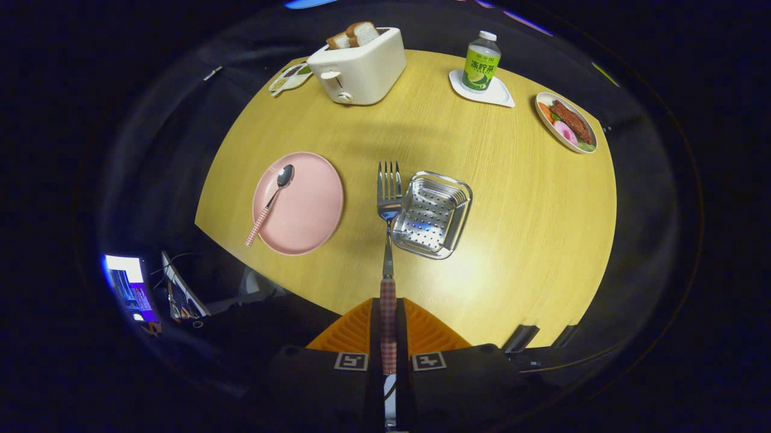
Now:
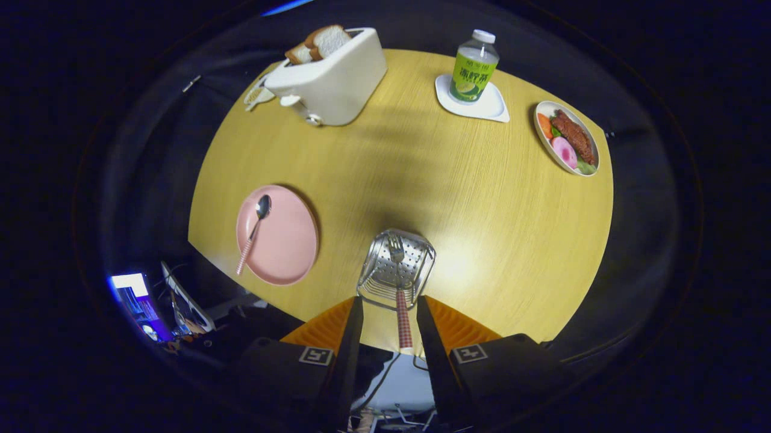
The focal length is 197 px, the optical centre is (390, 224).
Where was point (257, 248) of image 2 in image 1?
[273, 218]
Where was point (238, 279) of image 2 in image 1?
[245, 255]
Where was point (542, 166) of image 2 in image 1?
[547, 143]
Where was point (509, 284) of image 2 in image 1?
[533, 251]
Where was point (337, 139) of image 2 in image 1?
[363, 118]
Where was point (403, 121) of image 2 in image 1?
[423, 104]
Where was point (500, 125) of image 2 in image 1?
[507, 109]
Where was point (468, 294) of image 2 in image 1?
[495, 261]
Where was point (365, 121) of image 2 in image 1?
[389, 104]
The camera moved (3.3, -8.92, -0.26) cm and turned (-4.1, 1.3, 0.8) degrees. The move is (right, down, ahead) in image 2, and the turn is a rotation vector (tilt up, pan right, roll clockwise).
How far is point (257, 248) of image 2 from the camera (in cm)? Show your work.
Same point in image 1: (273, 218)
Lens distortion: too large to triangulate
Estimated depth ≈ 34.4 cm
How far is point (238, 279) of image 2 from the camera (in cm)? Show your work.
Same point in image 1: (245, 255)
Lens distortion: too large to triangulate
Estimated depth ≈ 36.9 cm
